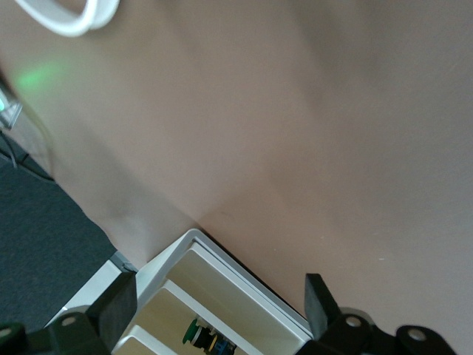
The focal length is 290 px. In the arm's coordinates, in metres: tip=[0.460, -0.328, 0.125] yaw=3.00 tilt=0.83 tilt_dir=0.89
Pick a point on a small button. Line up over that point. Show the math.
Small button: at (211, 336)
Going straight down, the gripper lands at: (300, 157)
Error right in the image ~ -0.067 m
Error up in the image ~ -0.318 m
Image right, in the arm's axes = (cos(yaw), sin(yaw)) = (cos(3.00), sin(3.00)) = (-0.990, 0.141)
Image up, in the arm's axes = (-sin(yaw), cos(yaw)) = (-0.141, -0.990)
Move = error right * image right + error up * image up = -0.067 * (-0.990, 0.141) + (-0.318) * (-0.141, -0.990) = (0.111, 0.305) m
Target = tip + move = (0.460, -0.328) + (0.111, 0.305) = (0.571, -0.023) m
Length of the move = sqrt(0.111**2 + 0.305**2) = 0.325 m
Lined up to begin with (within 0.02 m)? 0.325 >= 0.02, so no
